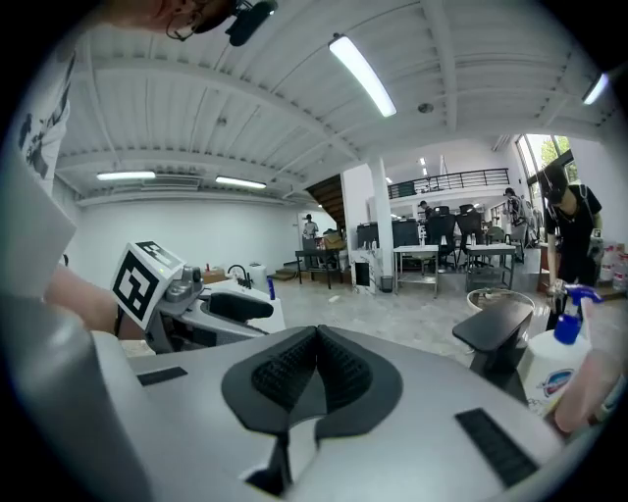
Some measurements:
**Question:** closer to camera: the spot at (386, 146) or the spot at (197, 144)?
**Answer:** The spot at (197, 144)

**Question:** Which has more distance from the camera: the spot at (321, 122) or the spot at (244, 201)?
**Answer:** The spot at (244, 201)

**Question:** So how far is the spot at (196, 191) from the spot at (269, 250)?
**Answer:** 292 cm

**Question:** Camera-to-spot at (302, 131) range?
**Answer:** 225 cm

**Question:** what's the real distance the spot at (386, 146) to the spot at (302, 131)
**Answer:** 176 cm

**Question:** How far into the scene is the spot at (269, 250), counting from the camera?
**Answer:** 511 cm

